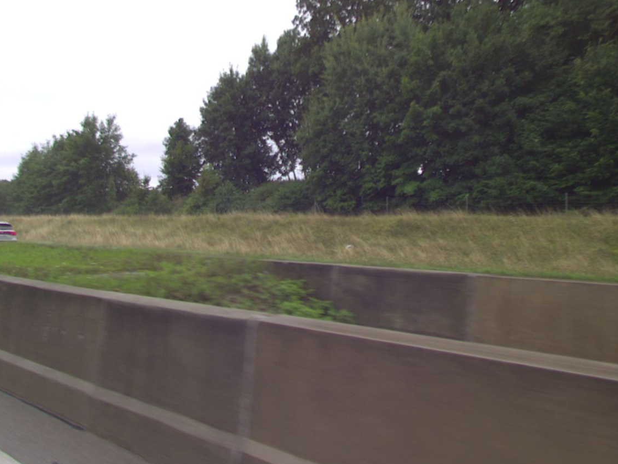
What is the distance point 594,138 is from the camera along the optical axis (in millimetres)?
39375

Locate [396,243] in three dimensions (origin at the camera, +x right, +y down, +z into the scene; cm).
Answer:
(457, 59, 2939)

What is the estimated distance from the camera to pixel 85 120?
239 ft

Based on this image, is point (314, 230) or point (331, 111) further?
point (331, 111)

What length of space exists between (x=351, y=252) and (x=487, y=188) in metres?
13.7

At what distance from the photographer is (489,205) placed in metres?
36.6

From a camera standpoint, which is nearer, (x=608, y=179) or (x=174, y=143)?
(x=608, y=179)

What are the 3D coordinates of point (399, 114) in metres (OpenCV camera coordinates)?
(6.91, -8.77, 42.27)

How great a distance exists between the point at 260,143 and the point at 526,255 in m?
43.3

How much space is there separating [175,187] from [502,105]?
135ft

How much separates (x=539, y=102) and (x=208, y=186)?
33914 millimetres

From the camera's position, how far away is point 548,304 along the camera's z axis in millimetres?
4789

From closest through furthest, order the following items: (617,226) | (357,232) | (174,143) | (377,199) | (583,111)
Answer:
(617,226)
(357,232)
(583,111)
(377,199)
(174,143)

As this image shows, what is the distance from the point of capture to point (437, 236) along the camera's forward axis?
29312 mm

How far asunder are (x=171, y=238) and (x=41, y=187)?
42.7 meters

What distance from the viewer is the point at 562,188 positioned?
34.7 metres

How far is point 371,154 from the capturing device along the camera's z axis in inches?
1761

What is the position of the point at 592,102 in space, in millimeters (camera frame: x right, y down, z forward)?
(16923, -7556, 33769)

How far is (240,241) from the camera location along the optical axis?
35.7 metres

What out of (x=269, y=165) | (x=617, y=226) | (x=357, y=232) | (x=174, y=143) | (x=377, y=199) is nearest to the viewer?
(x=617, y=226)

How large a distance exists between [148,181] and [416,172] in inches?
1446

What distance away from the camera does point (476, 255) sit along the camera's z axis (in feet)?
84.1

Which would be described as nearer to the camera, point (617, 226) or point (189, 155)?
point (617, 226)
